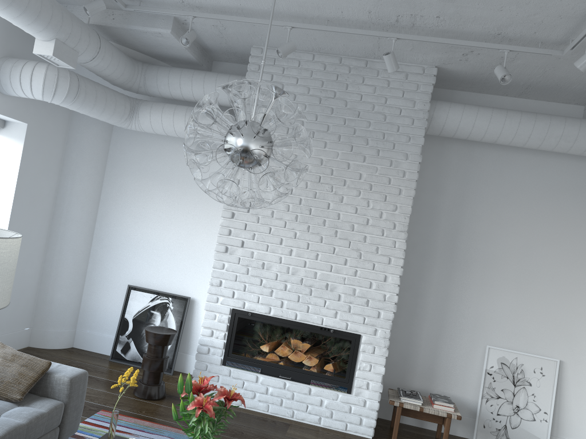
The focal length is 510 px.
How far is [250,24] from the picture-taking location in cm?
415

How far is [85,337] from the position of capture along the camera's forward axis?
535 centimetres

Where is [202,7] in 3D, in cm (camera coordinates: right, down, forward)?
(-71, -167, 399)

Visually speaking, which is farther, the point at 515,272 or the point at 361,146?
the point at 515,272

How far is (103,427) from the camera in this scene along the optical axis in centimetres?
360

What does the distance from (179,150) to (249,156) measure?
11.6 feet

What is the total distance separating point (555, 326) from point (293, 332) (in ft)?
7.91

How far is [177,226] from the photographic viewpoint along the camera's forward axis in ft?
17.3

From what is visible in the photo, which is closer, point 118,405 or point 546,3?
point 546,3

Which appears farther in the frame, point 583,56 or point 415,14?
point 415,14

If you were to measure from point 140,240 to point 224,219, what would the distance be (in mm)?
1242

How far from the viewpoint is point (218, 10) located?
157 inches

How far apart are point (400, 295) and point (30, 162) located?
3702mm

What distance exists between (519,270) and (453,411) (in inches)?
56.5

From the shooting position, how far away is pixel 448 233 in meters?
4.83

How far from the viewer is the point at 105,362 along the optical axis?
5.07 m

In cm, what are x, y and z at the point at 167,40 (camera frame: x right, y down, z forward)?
(-111, -158, 450)

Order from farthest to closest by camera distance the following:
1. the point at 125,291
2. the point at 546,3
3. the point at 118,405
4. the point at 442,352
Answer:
the point at 125,291 > the point at 442,352 > the point at 118,405 > the point at 546,3

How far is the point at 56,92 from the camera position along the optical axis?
4168 millimetres

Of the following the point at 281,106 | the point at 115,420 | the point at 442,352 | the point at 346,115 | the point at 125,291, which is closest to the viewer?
the point at 281,106

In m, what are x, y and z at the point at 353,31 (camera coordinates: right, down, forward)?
(0.45, -1.39, 3.76)

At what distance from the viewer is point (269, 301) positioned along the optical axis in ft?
14.7

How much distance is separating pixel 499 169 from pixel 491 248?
29.5 inches
